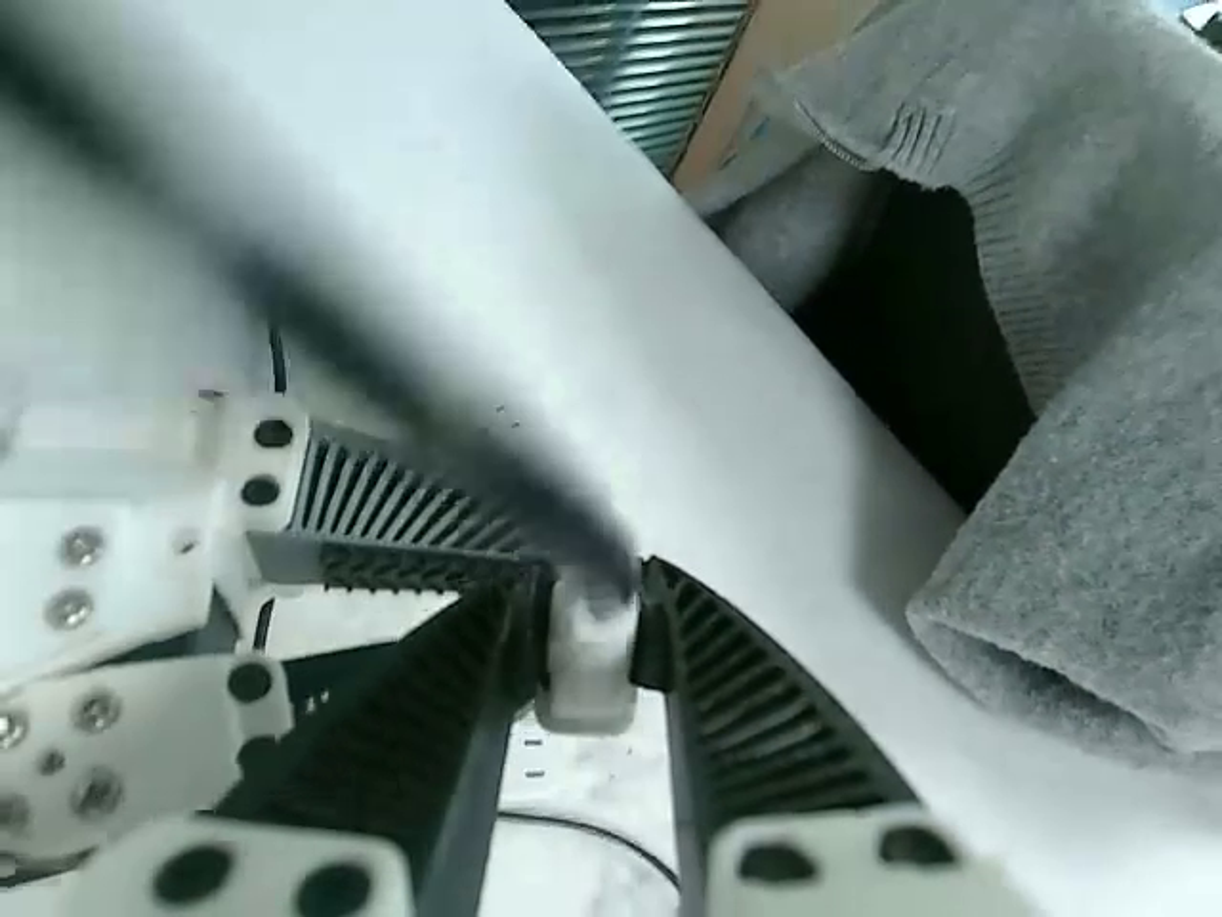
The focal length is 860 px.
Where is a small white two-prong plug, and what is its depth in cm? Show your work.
Pixel: (587, 669)
Opposite edges: (581, 734), (603, 592)
Span in the image = sqrt((603 - 581)**2 + (734 - 592)**2) = 144 px
True span ~ 2.1 cm
Depth = focal length * true span / span in the image = 860 * 2.1 / 144 = 12.5 cm
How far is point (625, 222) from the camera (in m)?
0.549
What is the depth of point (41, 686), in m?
0.113
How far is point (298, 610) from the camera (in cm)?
34.0
